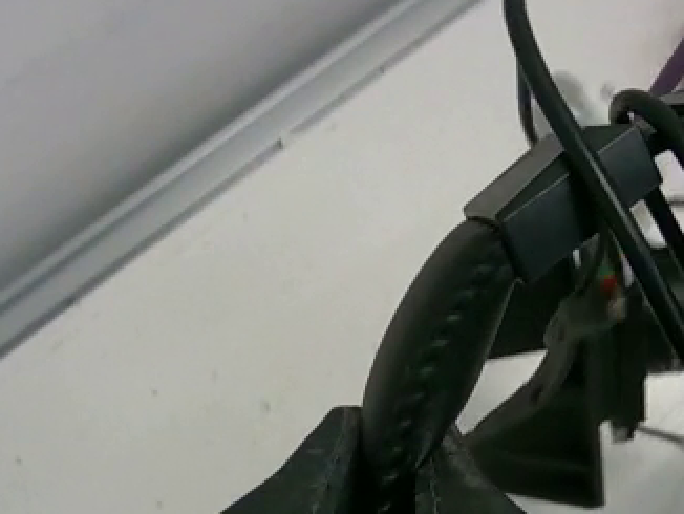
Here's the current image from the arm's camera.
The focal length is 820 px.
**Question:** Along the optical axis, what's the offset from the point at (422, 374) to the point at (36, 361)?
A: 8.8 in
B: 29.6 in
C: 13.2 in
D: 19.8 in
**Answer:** D: 19.8 in

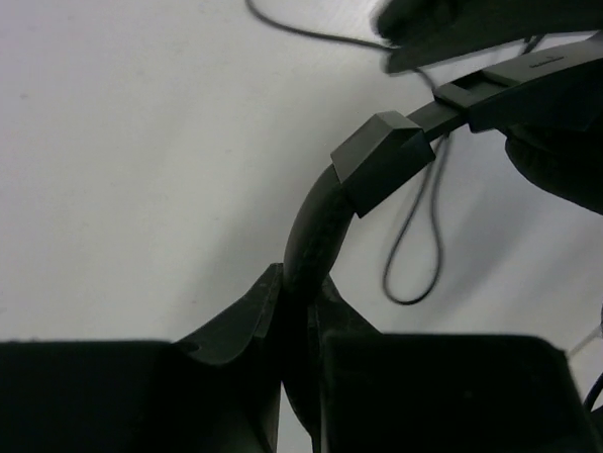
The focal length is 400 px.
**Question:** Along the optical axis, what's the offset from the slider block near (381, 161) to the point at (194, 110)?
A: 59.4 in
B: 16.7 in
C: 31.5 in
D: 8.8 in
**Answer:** D: 8.8 in

